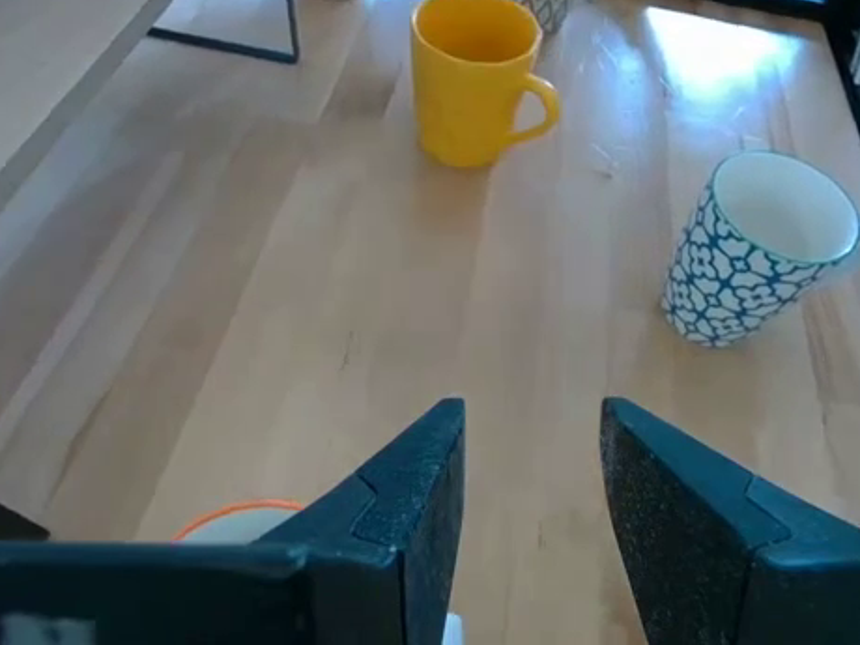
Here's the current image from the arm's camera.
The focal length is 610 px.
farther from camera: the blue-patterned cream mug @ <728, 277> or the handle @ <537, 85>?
handle
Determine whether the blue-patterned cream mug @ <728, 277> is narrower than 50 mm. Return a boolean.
false
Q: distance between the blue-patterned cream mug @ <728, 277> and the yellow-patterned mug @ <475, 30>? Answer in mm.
263
